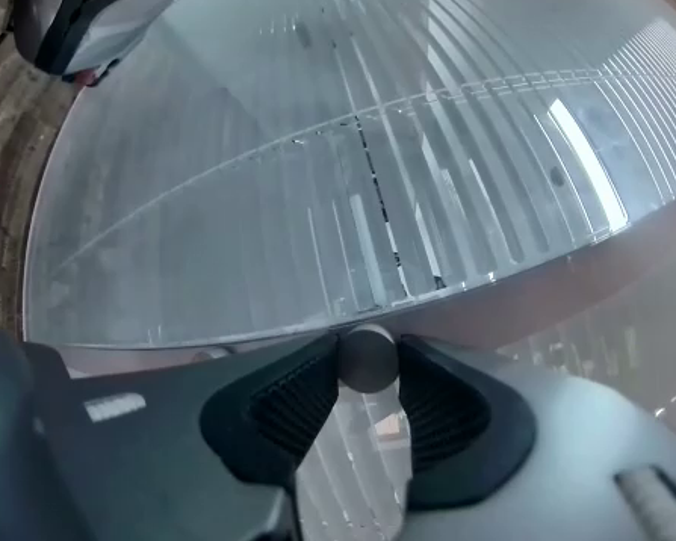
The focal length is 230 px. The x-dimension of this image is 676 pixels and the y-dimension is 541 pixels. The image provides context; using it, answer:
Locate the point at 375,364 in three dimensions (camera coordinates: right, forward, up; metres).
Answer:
(0.016, 0.104, -0.044)

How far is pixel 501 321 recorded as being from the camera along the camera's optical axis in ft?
0.312

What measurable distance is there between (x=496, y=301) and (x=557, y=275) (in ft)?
0.122

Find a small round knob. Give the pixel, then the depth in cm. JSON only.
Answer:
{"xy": [369, 358], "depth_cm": 10.4}

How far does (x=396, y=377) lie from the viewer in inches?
3.99

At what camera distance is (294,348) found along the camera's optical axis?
8.9cm

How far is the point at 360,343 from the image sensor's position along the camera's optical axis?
105 mm

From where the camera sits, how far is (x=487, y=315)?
9.7 cm

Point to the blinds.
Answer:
(422, 195)

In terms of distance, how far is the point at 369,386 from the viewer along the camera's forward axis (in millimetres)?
105

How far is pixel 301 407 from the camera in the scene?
0.298 feet

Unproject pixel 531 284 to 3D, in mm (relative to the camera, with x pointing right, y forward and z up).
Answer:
(94, 91, -11)

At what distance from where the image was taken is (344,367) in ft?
0.353
